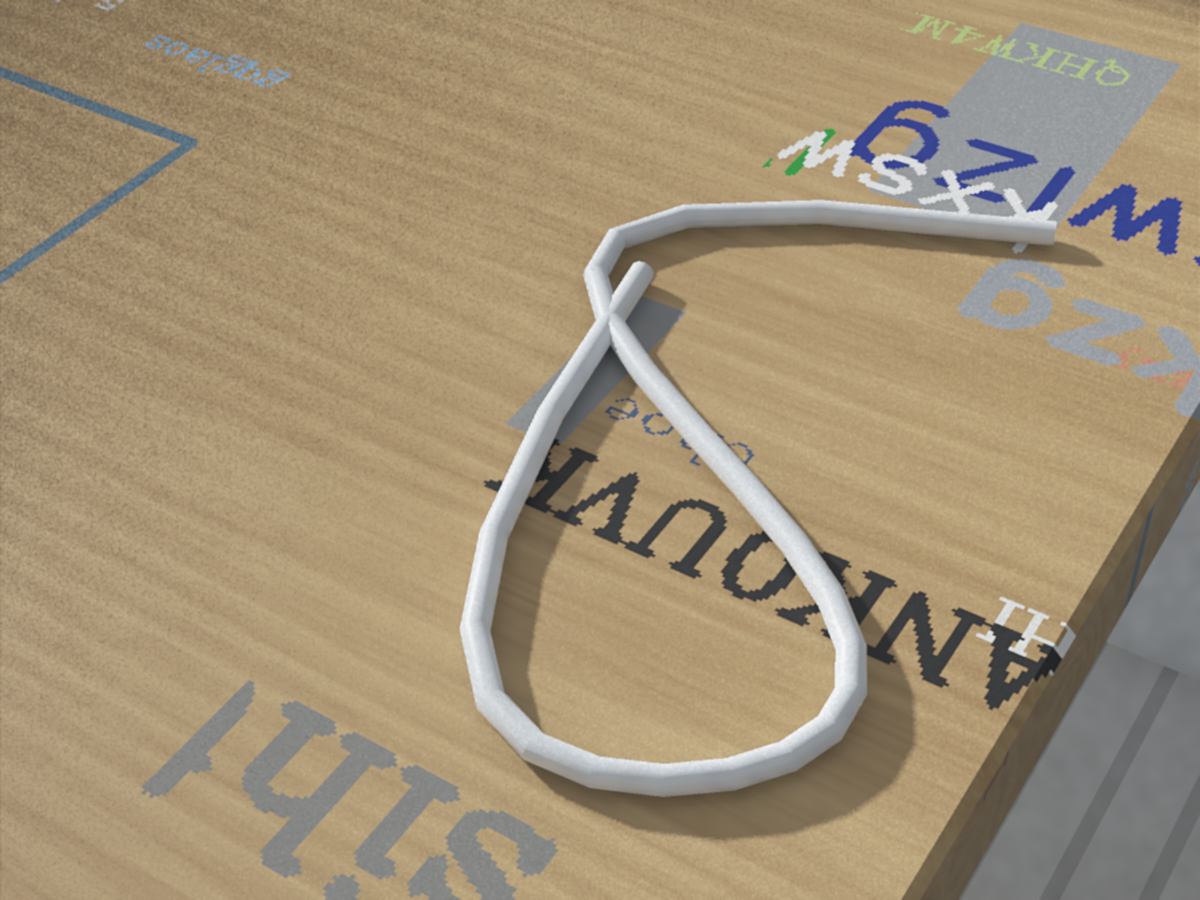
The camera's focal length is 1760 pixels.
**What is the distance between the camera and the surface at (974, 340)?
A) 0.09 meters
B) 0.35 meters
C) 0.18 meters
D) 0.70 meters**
B) 0.35 meters

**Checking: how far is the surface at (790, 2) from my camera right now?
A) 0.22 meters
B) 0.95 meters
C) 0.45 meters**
C) 0.45 meters

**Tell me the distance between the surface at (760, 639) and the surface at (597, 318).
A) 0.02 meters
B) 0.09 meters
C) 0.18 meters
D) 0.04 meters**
B) 0.09 meters

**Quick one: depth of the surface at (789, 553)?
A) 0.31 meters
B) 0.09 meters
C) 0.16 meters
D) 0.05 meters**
A) 0.31 meters

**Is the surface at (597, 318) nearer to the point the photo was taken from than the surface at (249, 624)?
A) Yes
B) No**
B) No

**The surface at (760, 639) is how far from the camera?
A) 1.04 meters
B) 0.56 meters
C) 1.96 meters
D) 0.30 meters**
D) 0.30 meters

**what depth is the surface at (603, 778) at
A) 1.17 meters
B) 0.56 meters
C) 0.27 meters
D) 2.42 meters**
C) 0.27 meters

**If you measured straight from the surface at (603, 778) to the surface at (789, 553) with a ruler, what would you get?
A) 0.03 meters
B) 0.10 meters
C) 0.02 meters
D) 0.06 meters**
D) 0.06 meters

